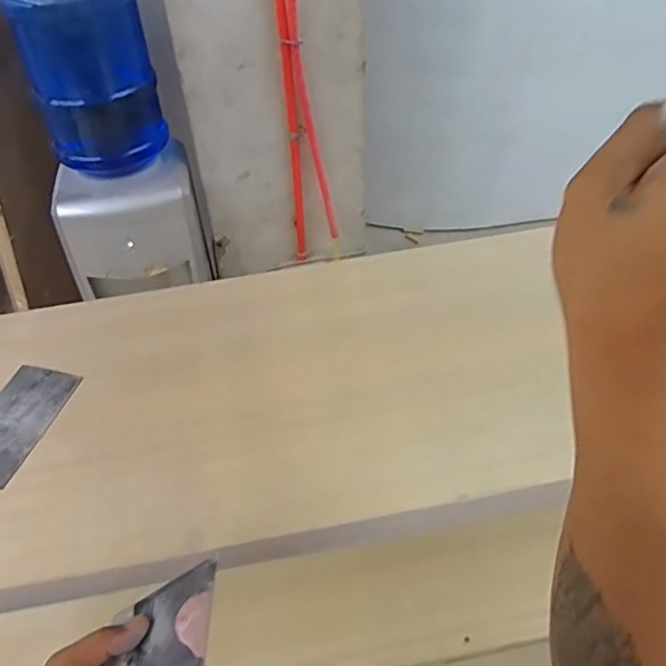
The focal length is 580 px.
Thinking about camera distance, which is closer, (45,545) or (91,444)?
(45,545)

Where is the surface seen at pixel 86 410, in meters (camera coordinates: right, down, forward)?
(-0.254, 0.079, 0.585)

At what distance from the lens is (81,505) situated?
0.507 meters

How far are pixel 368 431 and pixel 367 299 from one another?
0.186 meters

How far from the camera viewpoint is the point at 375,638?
2.720 ft

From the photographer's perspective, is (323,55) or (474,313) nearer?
(474,313)

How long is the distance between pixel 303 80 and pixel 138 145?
38.1 cm

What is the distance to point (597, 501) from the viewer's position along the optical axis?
0.815 feet

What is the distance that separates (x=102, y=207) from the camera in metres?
1.249

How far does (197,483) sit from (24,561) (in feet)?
0.499

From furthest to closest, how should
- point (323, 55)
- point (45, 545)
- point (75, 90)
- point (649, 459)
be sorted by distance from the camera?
1. point (323, 55)
2. point (75, 90)
3. point (45, 545)
4. point (649, 459)

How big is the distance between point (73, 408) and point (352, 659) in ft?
1.727

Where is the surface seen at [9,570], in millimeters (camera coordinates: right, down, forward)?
(-265, 195, 465)

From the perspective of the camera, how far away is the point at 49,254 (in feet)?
5.129

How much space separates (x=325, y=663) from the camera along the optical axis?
0.814 metres

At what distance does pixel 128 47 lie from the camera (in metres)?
1.119

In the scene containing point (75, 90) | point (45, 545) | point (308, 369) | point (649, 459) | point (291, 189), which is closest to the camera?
point (649, 459)

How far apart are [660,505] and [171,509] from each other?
393mm

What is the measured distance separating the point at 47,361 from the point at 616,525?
57.8 cm

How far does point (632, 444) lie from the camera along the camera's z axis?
227 mm

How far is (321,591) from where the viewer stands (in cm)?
84.0

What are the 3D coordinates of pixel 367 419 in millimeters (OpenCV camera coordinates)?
(33, 85, 579)

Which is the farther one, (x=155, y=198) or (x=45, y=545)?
(x=155, y=198)
